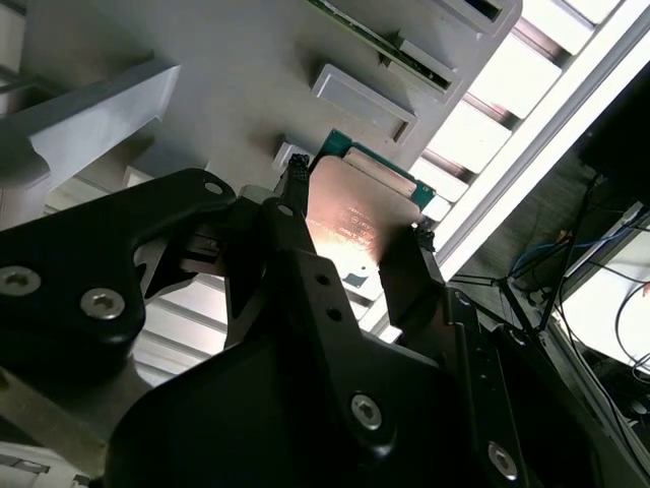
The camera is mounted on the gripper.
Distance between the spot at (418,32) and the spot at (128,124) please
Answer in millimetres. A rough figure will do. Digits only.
150

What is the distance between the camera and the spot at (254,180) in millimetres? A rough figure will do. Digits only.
250

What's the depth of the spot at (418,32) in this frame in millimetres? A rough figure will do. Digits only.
203

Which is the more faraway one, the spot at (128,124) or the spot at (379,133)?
spot at (379,133)

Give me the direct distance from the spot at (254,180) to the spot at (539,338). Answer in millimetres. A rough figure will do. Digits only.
980

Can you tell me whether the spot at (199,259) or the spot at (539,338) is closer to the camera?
spot at (199,259)

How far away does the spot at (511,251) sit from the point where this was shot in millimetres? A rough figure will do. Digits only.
1314

